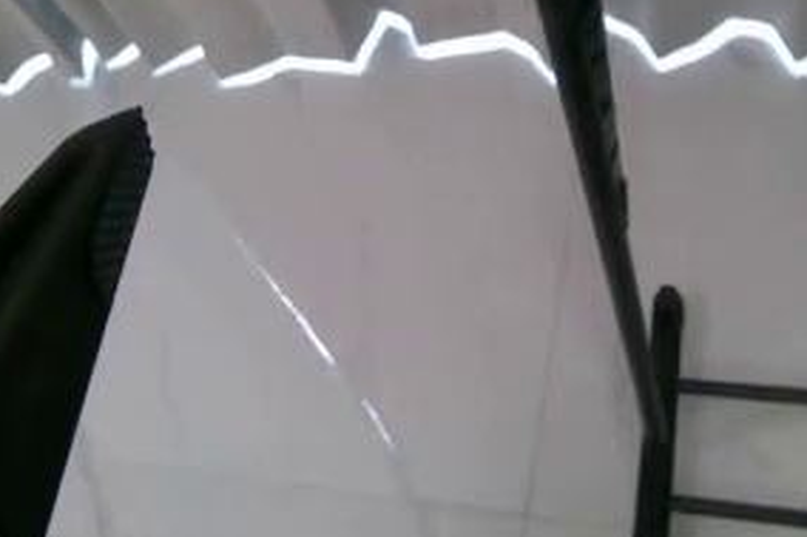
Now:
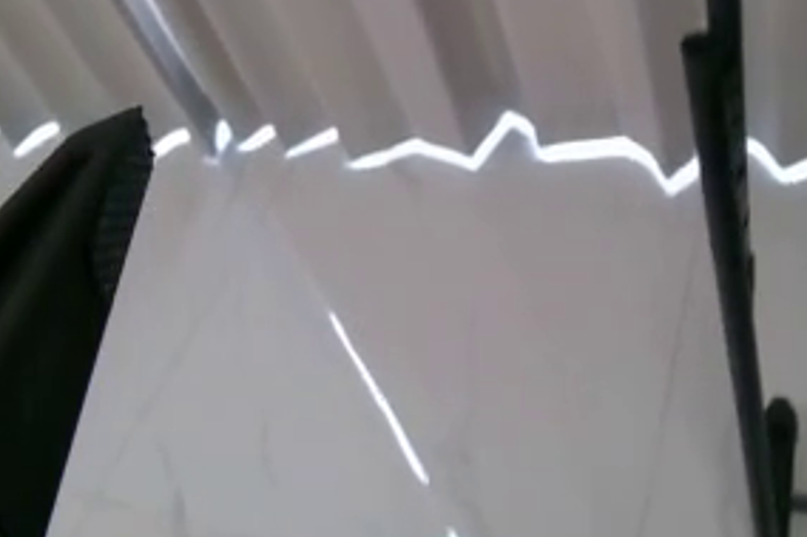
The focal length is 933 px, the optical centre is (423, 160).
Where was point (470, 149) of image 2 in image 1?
[349, 54]
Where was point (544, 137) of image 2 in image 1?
[422, 36]
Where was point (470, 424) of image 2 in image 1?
[368, 337]
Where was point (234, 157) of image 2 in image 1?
[104, 77]
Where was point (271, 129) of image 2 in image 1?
[135, 48]
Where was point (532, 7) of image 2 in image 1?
out of view
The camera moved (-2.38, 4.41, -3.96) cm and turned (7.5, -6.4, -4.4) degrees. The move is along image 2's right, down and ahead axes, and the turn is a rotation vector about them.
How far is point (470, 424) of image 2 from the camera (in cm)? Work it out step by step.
In image 1: (368, 337)
Lens distortion: small
Without the rotation = (368, 337) rotated by (-7.5, 6.4, 4.4) degrees = (454, 466)
Parallax in y = 466 − 424 = 42 px
Pixels from centre = 466 − 160 = 306 px
Depth = (focal length × move down − pixels from centre × move ahead) / parallax = (933 × 4.41 − 306 × (-3.96)) / 42 = (4114.53 − (-1211.76)) / 42 = 5326.29 / 42 = 126.8 cm
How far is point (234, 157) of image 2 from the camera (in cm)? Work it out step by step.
In image 1: (104, 77)
Lens distortion: small
Without the rotation = (104, 77) rotated by (-7.5, 6.4, 4.4) degrees = (220, 181)
Parallax in y = 181 − 157 = 24 px
Pixels from centre = 181 − 160 = 21 px
Depth = (focal length × move down − pixels from centre × move ahead) / parallax = (933 × 4.41 − 21 × (-3.96)) / 24 = (4114.53 − (-83.16)) / 24 = 4197.69 / 24 = 174.9 cm
